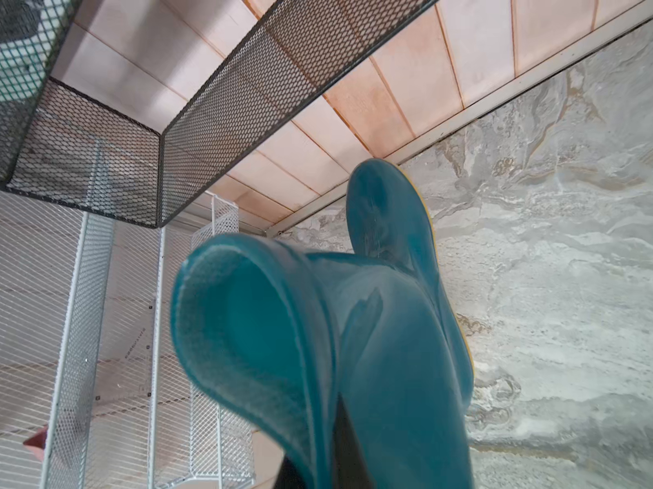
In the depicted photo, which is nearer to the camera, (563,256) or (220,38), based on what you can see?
(220,38)

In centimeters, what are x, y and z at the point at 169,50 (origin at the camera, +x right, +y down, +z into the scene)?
(-14.5, -16.8, 25.5)

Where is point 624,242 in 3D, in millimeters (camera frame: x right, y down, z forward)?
(274, -2, 255)

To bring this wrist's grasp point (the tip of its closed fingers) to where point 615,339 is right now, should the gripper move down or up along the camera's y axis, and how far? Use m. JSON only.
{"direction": "down", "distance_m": 0.027}

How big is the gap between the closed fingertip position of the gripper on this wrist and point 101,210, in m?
0.240

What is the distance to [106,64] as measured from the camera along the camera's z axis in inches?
10.08

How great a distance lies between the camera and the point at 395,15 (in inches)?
5.12

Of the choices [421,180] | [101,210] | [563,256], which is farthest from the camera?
[421,180]

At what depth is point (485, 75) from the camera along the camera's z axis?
0.331 metres

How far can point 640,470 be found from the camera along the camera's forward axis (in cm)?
22.2

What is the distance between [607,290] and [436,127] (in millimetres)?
253

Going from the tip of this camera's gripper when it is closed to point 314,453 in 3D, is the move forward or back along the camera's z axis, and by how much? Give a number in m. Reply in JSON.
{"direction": "back", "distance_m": 0.031}

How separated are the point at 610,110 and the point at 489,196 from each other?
0.412ft

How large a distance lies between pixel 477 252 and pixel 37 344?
1.567 ft

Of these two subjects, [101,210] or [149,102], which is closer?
[101,210]

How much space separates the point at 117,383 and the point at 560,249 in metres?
0.493

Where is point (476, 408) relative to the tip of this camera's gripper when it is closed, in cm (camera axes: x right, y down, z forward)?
(16.1, 11.1, 19.7)

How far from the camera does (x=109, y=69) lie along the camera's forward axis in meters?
0.260

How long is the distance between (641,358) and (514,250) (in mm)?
124

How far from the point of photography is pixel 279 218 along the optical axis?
20.86 inches

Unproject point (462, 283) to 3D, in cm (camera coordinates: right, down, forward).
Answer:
(16.0, 4.3, 32.5)

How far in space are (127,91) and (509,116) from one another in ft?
1.391

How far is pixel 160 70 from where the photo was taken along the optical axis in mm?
268

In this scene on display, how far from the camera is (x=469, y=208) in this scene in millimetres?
338

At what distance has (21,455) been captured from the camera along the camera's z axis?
23.5cm

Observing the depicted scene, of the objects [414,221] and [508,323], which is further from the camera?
[508,323]

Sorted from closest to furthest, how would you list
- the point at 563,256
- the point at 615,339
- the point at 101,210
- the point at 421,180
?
the point at 101,210
the point at 615,339
the point at 563,256
the point at 421,180
